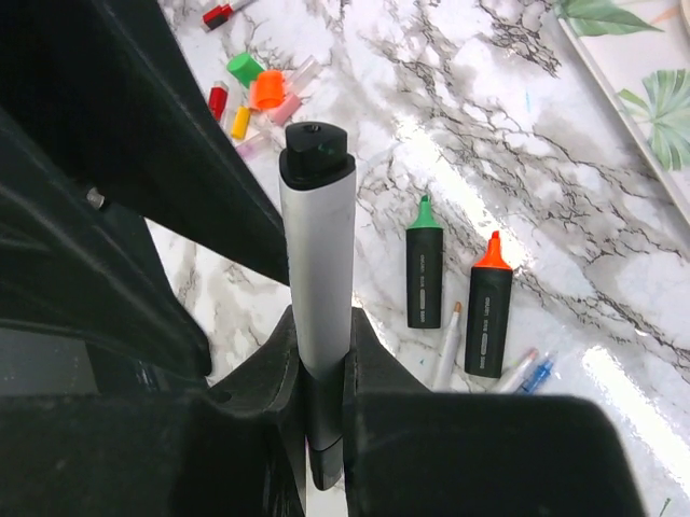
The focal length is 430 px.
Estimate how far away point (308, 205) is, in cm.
6.4
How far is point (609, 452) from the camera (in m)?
0.031
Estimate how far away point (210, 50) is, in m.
0.457
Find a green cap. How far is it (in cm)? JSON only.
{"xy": [243, 67], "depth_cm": 39.4}
